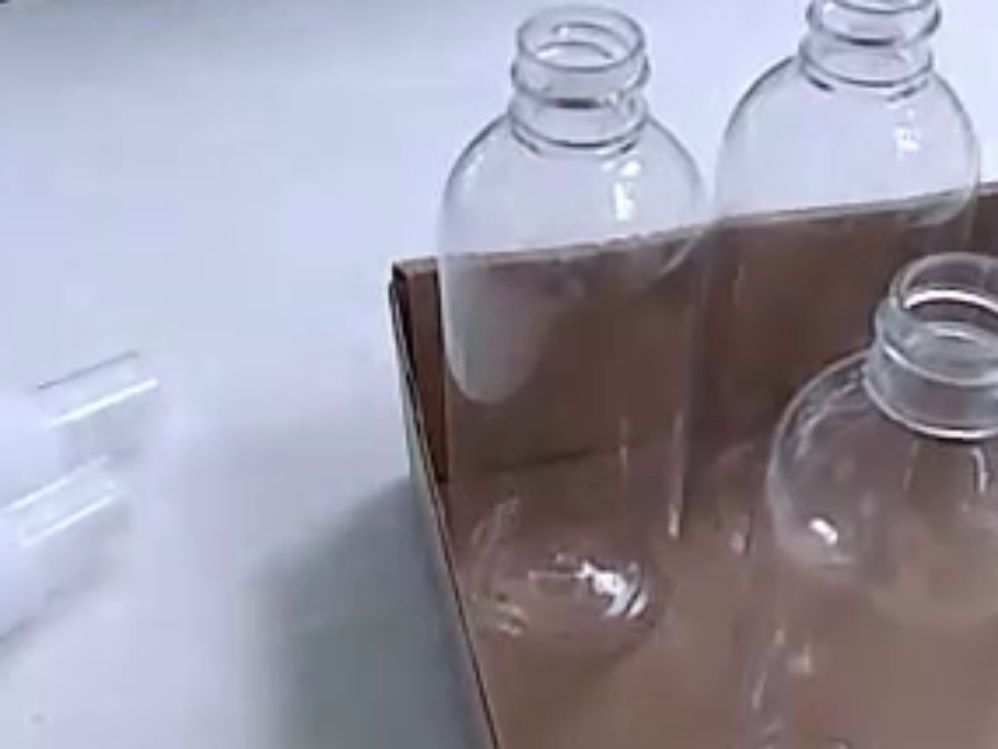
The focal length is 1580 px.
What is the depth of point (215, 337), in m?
0.41
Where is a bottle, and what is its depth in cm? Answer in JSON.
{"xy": [576, 197], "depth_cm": 26.7}
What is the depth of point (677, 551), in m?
0.35
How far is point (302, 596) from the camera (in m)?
0.36
